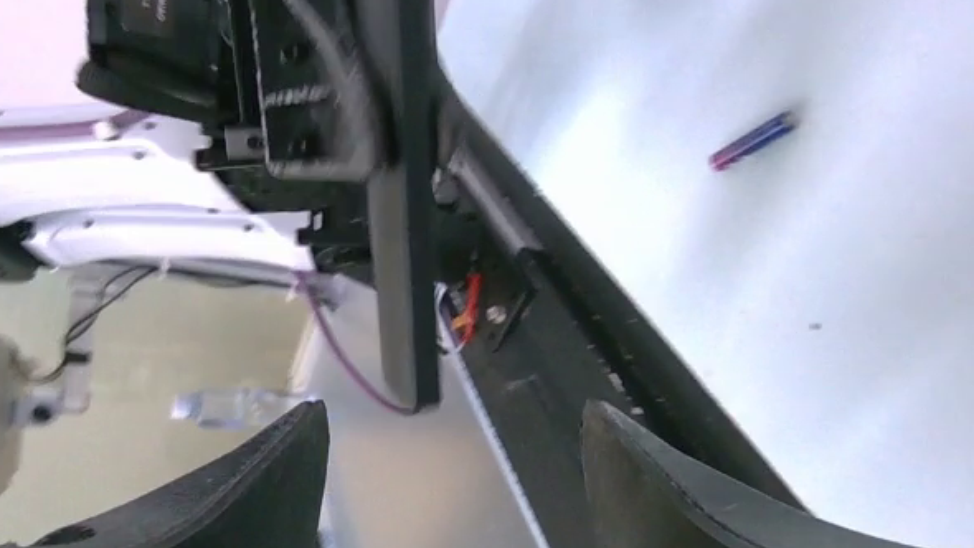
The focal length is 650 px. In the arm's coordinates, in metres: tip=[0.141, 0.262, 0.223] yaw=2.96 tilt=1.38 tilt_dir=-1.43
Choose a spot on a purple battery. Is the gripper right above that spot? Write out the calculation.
Purple battery: pixel (780, 126)
Going straight down, the gripper lands at: (909, 462)
Offset right in the picture ≈ -0.018 m
Offset up in the picture ≈ 0.161 m
Picture right, in the arm's axes = (cos(yaw), sin(yaw)) = (cos(2.96), sin(2.96)) = (-0.984, 0.181)
Picture up, in the arm's axes = (-sin(yaw), cos(yaw)) = (-0.181, -0.984)
Move = offset right × picture right + offset up × picture up = -0.018 × (-0.984, 0.181) + 0.161 × (-0.181, -0.984) = (-0.011, -0.162) m
Goal = tip + move = (0.141, 0.262) + (-0.011, -0.162) = (0.130, 0.100) m
Distance to move = √((-0.011)² + (-0.162)²) = 0.162 m
Lined up (within 0.02 m)? 0.162 ≥ 0.02, so no
